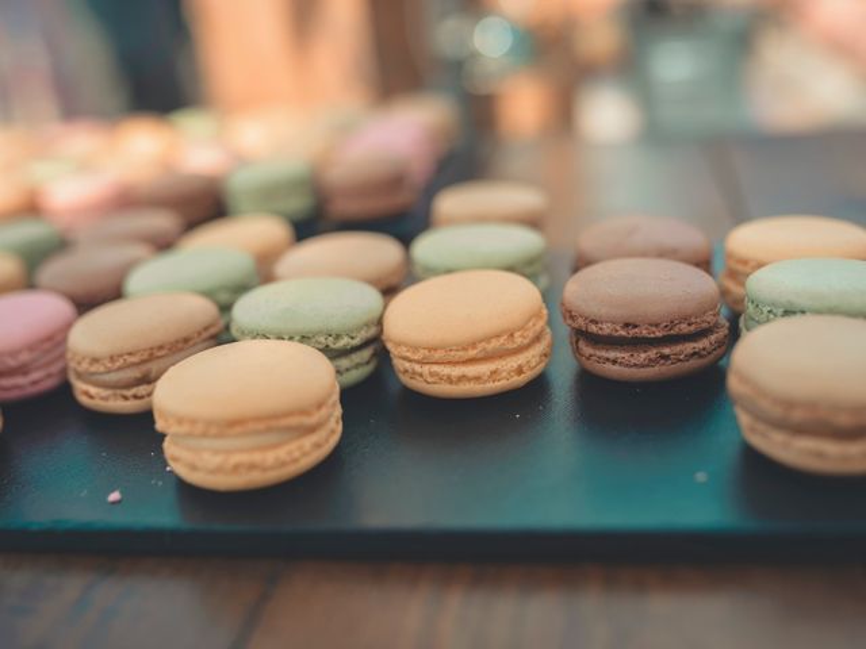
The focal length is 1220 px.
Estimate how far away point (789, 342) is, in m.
0.293
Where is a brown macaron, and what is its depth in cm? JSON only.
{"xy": [644, 319], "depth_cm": 32.5}
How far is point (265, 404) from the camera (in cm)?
30.4
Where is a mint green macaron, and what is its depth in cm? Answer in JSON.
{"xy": [317, 321], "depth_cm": 34.4}
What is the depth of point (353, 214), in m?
0.493
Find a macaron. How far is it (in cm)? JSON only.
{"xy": [248, 414], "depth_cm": 30.2}
